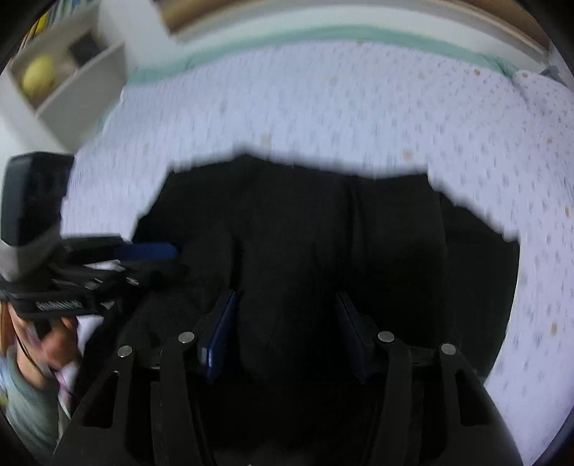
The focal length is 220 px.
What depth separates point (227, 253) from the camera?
0.513ft

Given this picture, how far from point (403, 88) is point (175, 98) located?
0.683 meters

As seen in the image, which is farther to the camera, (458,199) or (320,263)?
(458,199)

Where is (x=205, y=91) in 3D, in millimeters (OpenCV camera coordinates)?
(-237, -434, 512)

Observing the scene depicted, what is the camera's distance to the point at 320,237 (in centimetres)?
14.8

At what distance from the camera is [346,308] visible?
0.103m

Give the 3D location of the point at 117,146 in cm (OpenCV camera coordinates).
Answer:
(-60.3, -33.2, 56.5)

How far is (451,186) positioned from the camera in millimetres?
230

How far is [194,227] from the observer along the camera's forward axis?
173 mm

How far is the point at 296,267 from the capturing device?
0.465 feet

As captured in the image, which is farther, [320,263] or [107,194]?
[107,194]

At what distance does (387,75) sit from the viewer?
1.139 feet

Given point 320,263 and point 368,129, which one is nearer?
point 320,263

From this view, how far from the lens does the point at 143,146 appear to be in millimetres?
484

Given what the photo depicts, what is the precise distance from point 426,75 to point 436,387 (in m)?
0.577

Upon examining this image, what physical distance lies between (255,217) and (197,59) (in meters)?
0.900

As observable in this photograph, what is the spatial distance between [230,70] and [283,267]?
27.12 inches
